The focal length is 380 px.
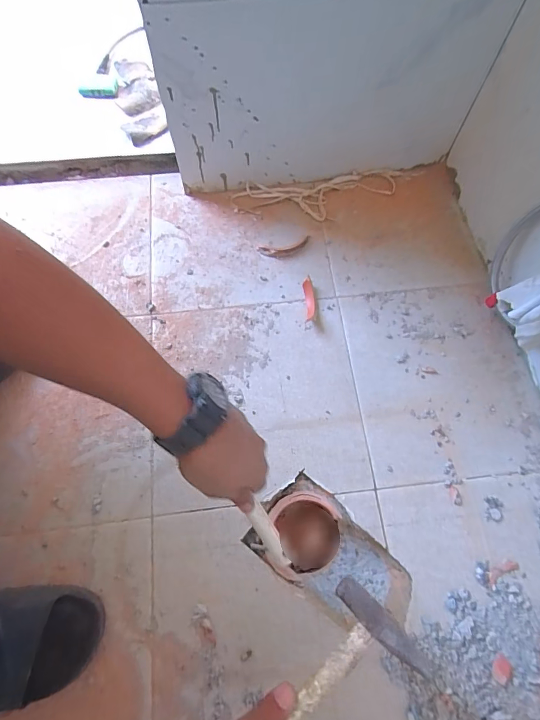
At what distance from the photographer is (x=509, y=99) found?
23.86 inches

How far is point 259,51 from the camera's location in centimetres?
51.9

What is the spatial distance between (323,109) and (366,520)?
0.64 m

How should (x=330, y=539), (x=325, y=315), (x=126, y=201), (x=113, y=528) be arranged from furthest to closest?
(x=126, y=201) → (x=325, y=315) → (x=330, y=539) → (x=113, y=528)

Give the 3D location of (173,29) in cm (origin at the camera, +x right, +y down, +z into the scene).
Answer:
(-12.2, -41.8, 48.4)

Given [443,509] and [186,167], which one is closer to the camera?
[443,509]

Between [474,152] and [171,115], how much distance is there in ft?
1.73

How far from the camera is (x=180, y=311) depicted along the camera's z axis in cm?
61.7

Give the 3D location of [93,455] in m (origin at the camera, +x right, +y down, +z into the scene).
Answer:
(-0.246, 0.133, 0.533)

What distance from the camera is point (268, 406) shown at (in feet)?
1.84

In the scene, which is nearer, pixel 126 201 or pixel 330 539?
pixel 330 539

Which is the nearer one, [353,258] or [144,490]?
[144,490]

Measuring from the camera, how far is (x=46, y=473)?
524 mm

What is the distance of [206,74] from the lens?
535 mm

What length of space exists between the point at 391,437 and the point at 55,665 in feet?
1.59

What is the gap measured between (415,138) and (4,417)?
824 mm

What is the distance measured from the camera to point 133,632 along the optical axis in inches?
17.94

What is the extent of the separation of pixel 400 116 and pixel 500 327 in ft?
1.30

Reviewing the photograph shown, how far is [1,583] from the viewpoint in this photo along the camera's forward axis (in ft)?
1.55

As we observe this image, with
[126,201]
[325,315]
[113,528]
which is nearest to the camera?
[113,528]

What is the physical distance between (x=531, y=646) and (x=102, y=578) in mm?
526

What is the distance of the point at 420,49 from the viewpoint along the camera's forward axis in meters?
0.55

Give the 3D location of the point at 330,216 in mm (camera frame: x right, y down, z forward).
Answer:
(112, -264, 702)
